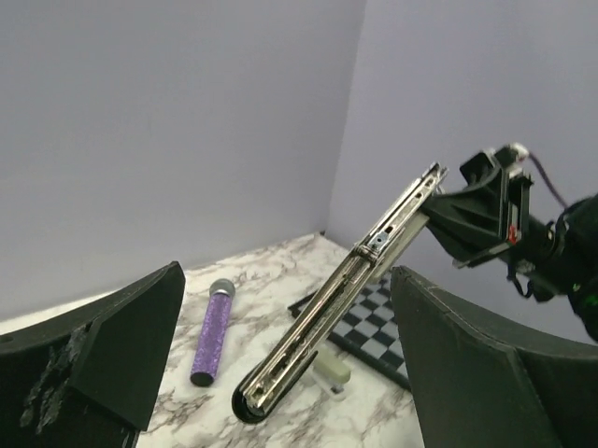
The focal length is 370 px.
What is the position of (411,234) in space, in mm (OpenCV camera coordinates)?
(98, 6, 325)

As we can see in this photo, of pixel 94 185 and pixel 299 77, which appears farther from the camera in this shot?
pixel 299 77

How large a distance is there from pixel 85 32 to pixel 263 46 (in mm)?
331

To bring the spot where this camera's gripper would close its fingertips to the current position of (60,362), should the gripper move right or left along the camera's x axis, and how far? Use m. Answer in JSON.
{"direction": "left", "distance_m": 0.043}

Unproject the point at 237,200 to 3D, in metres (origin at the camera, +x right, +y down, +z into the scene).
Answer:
(-0.149, -0.066, 0.859)

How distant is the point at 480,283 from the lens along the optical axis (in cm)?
81.6

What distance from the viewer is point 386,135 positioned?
0.934 meters

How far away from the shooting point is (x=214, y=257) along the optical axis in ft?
2.876

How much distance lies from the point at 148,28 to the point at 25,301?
50.3 centimetres

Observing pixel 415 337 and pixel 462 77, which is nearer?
pixel 415 337

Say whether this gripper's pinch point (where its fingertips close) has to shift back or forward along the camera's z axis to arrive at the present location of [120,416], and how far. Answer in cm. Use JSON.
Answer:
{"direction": "back", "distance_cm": 5.1}

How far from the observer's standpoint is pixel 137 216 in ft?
2.301

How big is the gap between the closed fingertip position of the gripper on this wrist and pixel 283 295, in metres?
0.647

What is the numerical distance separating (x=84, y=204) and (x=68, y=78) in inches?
8.03

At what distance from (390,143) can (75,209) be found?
711mm

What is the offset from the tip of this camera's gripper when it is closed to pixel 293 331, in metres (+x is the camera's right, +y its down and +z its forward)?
(0.001, 0.052, 0.102)

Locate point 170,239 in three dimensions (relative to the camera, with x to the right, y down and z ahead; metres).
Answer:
(-0.277, 0.023, 0.773)

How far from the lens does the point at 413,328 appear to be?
4.70 inches

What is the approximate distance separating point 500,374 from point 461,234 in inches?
11.78

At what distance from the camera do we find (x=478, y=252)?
0.356 meters

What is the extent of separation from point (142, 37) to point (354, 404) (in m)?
0.668

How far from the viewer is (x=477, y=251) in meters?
0.356

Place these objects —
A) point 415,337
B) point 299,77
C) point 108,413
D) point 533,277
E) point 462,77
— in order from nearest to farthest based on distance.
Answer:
point 108,413
point 415,337
point 533,277
point 462,77
point 299,77

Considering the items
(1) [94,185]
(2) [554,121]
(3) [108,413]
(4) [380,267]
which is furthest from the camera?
(2) [554,121]

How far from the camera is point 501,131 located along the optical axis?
73.8 cm

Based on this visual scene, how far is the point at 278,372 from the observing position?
23.9 centimetres
